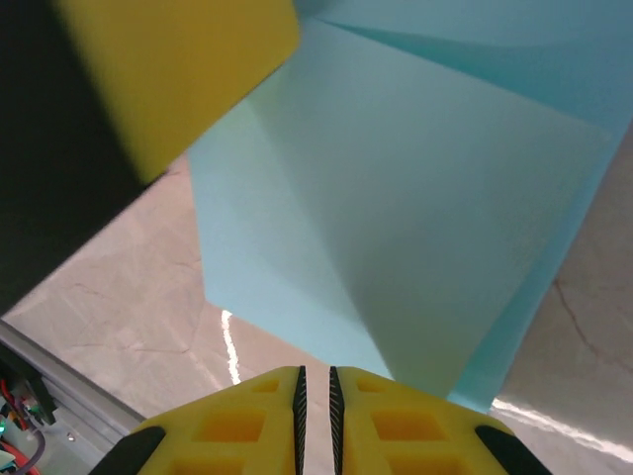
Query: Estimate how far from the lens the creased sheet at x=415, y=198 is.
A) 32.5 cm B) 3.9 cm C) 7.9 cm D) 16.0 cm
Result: C
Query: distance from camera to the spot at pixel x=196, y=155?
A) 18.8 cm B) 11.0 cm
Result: B
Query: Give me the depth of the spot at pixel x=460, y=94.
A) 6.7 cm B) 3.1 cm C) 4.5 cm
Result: A
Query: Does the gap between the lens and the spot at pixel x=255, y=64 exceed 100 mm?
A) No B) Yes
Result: A
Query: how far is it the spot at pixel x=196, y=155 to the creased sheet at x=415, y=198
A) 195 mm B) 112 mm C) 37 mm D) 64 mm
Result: D
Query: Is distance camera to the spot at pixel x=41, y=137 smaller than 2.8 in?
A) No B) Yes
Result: B
